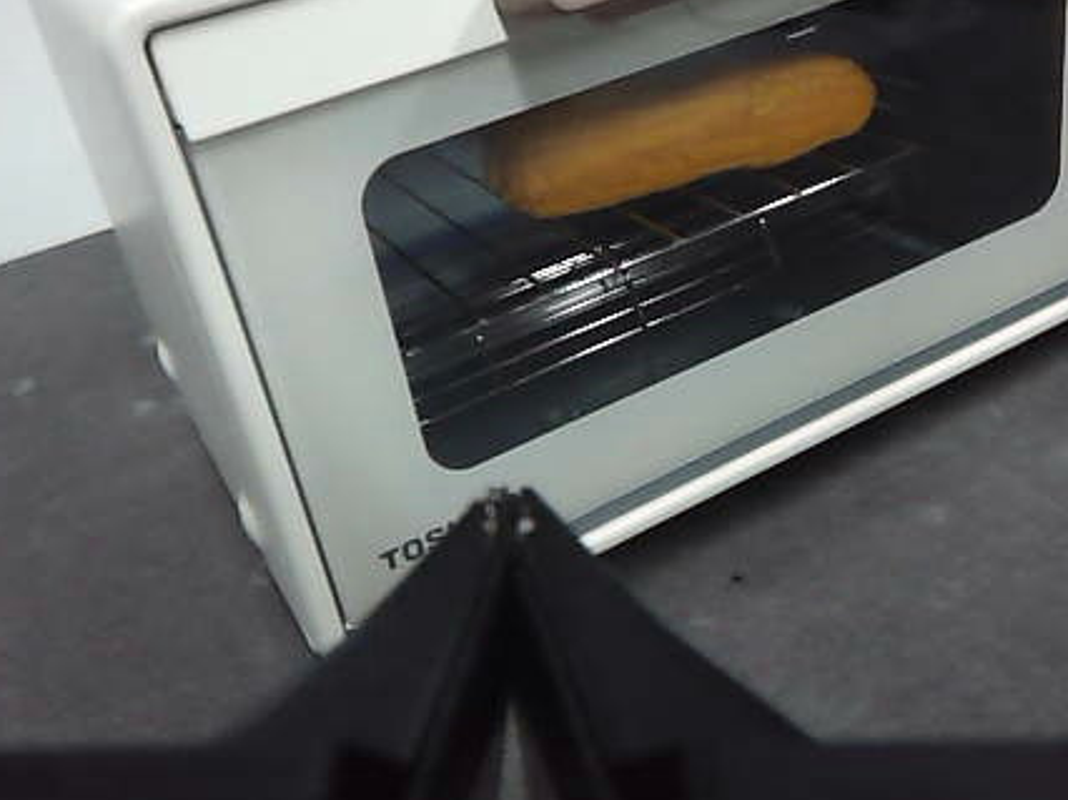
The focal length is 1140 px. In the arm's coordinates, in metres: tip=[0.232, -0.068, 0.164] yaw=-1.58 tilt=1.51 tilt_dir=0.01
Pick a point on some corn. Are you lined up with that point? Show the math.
Corn: pixel (685, 134)
Going straight down, the gripper lands: below the image
Offset right in the image ≈ 0.050 m
Offset up in the image ≈ 0.254 m
Image right, in the arm's axes = (cos(yaw), sin(yaw)) = (cos(-1.58), sin(-1.58)) = (-0.009, -1.000)
Image up, in the arm's axes = (-sin(yaw), cos(yaw)) = (1.000, -0.009)
Move = offset right · image right + offset up · image up = 0.050 · (-0.009, -1.000) + 0.254 · (1.000, -0.009) = (0.254, -0.052) m
New position = tip + move = (0.232, -0.068) + (0.254, -0.052) = (0.486, -0.120) m
Distance to move = √(0.254² + (-0.052)²) = 0.259 m
Lined up (within 0.02 m)? 0.259 ≥ 0.02, so no
